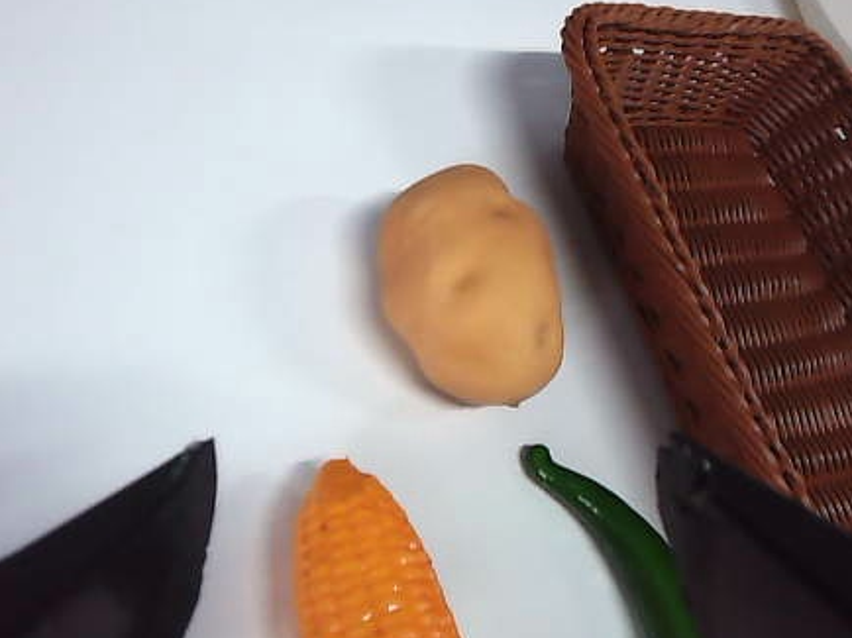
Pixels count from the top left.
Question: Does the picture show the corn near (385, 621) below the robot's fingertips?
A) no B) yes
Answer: B

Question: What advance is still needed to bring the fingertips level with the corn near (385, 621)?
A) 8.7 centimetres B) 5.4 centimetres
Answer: A

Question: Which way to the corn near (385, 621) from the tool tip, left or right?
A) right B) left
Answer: B

